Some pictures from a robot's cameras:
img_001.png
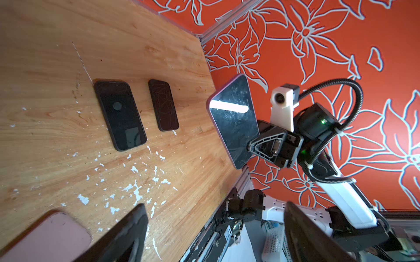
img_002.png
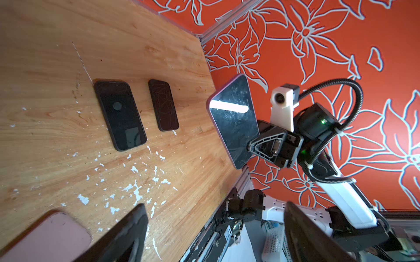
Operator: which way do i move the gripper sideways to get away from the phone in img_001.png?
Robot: right
